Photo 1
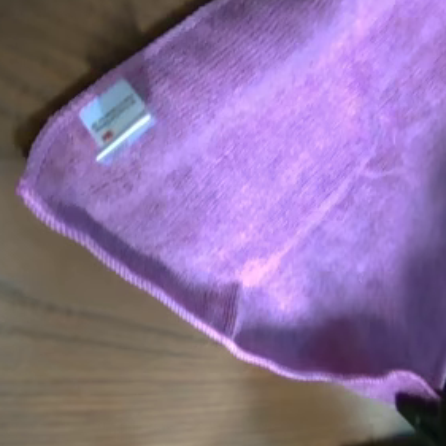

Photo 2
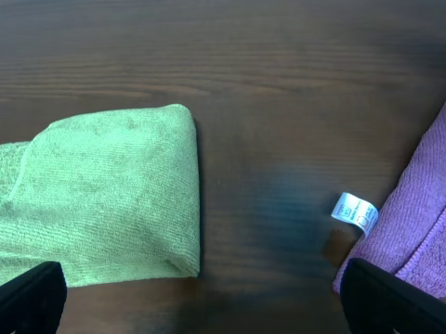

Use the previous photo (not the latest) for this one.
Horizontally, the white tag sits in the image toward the left.
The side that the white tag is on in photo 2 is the right.
